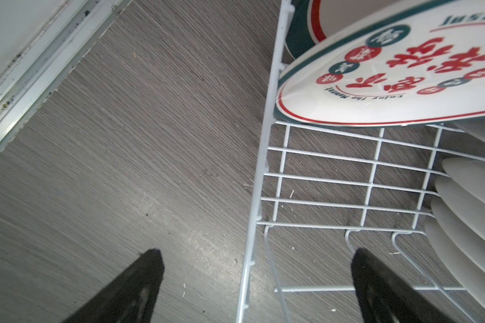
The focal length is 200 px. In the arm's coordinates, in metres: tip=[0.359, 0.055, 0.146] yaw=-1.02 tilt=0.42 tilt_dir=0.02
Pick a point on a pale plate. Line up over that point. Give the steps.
Pale plate: at (467, 206)
Going straight down, the gripper lands at: (226, 184)
Gap right in the picture: about 0.236 m
Gap up in the picture: about -0.017 m
Picture right, in the arm's axes = (cos(yaw), sin(yaw)) = (cos(-1.02), sin(-1.02)) = (0.523, -0.852)
Picture up, in the arm's axes = (-sin(yaw), cos(yaw)) = (0.852, 0.523)
Move = gap right * picture right + gap up * picture up = 0.236 * (0.523, -0.852) + (-0.017) * (0.852, 0.523) = (0.109, -0.210) m
New position = tip + move = (0.359, 0.055) + (0.109, -0.210) = (0.468, -0.155) m
Distance to move = sqrt(0.109^2 + (-0.210)^2) = 0.237 m
Lined up already (within 0.02 m)? 0.237 >= 0.02, so no
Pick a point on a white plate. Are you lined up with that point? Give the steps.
White plate: at (483, 291)
Going straight down, the gripper lands at: (226, 184)
Gap right in the picture: about 0.219 m
Gap up in the picture: about -0.079 m
Picture right, in the arm's axes = (cos(yaw), sin(yaw)) = (cos(-1.02), sin(-1.02)) = (0.523, -0.852)
Picture up, in the arm's axes = (-sin(yaw), cos(yaw)) = (0.852, 0.523)
Move = gap right * picture right + gap up * picture up = 0.219 * (0.523, -0.852) + (-0.079) * (0.852, 0.523) = (0.047, -0.228) m
New position = tip + move = (0.359, 0.055) + (0.047, -0.228) = (0.406, -0.173) m
Distance to move = sqrt(0.047^2 + (-0.228)^2) = 0.233 m
Lined up (within 0.02 m)? 0.233 >= 0.02, so no
